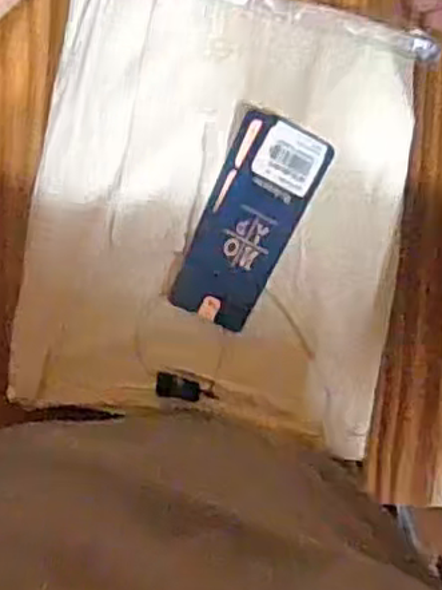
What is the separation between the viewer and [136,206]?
0.461m

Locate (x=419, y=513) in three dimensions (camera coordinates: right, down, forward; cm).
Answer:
(12.7, 13.8, 54.0)

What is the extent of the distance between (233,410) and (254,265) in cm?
8.1

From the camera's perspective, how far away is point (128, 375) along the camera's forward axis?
473 mm

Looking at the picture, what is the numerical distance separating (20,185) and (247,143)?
14.1 centimetres

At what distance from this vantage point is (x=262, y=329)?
1.544ft

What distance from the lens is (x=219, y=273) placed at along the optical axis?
46.6cm

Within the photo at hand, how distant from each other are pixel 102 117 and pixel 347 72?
144 mm

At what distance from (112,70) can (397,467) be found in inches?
11.70

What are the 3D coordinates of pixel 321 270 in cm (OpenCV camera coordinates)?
(5.7, -1.4, 47.2)

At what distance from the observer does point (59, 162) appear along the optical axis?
0.456 meters

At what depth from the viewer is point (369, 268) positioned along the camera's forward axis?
0.472 m

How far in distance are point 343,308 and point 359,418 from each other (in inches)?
2.61

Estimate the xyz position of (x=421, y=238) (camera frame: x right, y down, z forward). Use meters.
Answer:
(0.123, -0.035, 0.505)

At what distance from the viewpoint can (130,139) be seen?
17.97 inches

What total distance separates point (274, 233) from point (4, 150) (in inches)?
6.68

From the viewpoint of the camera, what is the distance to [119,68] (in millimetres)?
457

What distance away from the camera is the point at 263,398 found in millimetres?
471
